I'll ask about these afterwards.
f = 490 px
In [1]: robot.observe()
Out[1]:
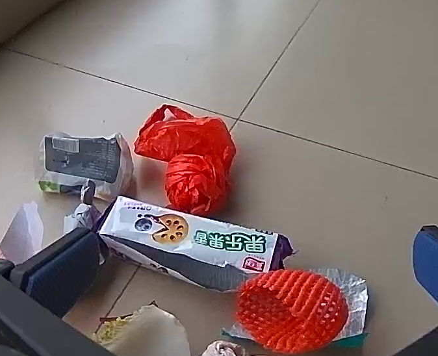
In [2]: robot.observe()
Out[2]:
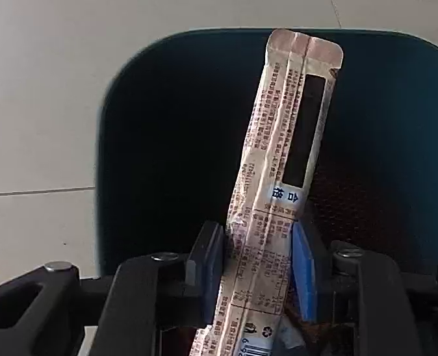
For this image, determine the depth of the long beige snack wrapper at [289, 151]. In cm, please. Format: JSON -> {"value_cm": 14}
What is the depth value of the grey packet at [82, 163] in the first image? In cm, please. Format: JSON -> {"value_cm": 54}
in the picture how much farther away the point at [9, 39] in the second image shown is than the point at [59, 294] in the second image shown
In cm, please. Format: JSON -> {"value_cm": 47}
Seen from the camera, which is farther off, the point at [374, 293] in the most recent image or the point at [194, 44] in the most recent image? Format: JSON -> {"value": "point at [194, 44] in the most recent image"}
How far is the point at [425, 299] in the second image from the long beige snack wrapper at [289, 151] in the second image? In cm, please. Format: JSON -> {"value_cm": 6}
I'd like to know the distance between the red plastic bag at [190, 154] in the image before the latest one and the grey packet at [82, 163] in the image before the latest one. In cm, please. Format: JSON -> {"value_cm": 12}
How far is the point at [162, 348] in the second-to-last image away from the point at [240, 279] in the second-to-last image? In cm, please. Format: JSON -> {"value_cm": 9}
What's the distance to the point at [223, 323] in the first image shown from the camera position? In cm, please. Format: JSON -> {"value_cm": 45}
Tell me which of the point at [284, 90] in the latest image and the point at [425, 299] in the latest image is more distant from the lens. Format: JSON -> {"value": "point at [284, 90] in the latest image"}
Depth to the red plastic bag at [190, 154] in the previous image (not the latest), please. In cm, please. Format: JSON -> {"value_cm": 56}
